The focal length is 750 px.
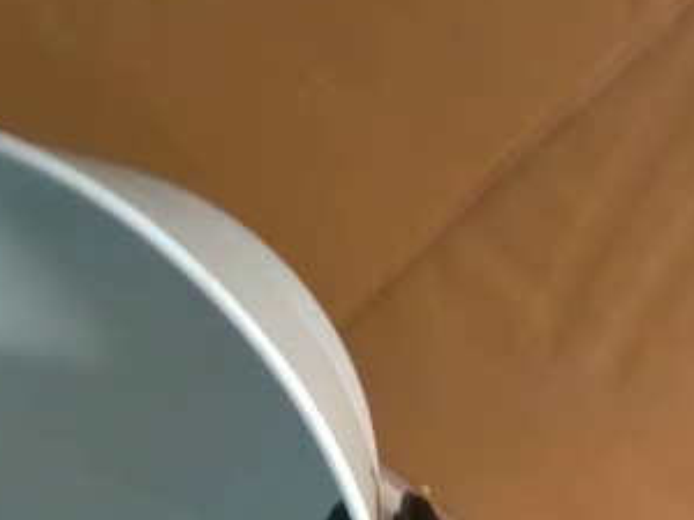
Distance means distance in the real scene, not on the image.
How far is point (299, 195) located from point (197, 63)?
0.07m

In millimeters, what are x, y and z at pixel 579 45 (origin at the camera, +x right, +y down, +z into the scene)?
(80, -74, 259)

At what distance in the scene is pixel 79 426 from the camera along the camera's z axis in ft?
0.42

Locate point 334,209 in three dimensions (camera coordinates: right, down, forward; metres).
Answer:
(-0.005, -0.022, 0.331)

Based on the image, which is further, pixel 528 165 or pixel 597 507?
pixel 597 507

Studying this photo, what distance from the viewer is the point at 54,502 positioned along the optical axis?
0.13m

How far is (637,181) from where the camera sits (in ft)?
0.92

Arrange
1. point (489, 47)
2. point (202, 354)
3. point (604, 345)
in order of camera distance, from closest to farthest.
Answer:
point (202, 354) < point (489, 47) < point (604, 345)

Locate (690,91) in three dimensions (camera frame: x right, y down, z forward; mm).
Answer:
(117, -58, 255)

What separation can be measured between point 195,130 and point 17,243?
0.22 metres

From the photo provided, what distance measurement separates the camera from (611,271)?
30.4cm

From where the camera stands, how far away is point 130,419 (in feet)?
0.42

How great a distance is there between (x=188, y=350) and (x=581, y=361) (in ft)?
0.83

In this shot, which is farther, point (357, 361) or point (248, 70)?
point (357, 361)

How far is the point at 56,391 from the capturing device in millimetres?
128

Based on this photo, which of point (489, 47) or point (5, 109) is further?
point (5, 109)

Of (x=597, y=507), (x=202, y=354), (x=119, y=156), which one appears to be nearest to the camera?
(x=202, y=354)

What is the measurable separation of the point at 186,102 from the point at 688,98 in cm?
19.9

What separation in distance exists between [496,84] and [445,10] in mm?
32

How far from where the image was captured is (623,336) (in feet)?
1.05

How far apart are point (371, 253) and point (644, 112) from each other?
130mm

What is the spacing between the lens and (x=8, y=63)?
34.4cm

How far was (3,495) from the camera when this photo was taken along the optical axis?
0.13 m
